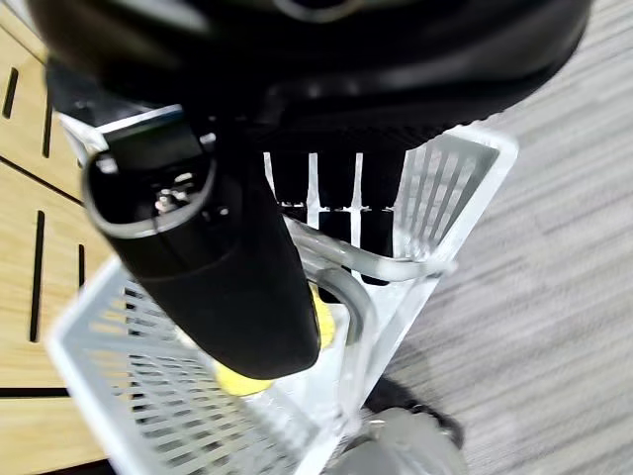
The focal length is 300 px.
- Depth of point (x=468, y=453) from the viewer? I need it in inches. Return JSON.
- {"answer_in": 19.8}
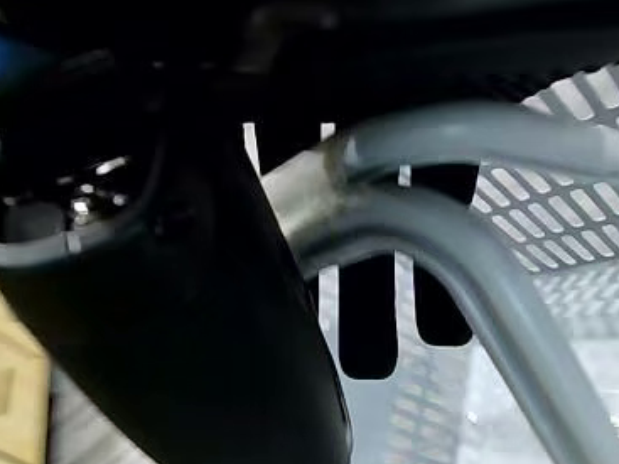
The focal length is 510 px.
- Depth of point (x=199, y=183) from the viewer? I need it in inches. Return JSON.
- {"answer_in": 2.2}
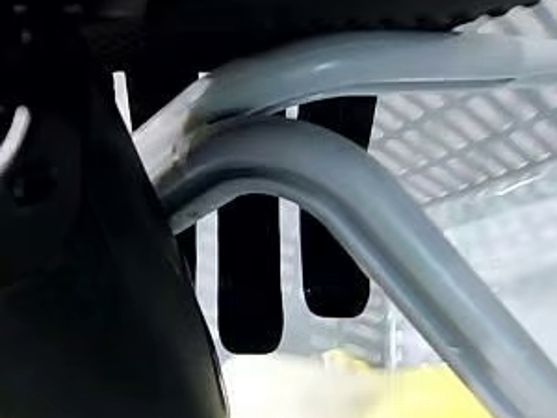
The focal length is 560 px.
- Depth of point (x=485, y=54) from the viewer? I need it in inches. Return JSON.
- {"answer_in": 4.0}
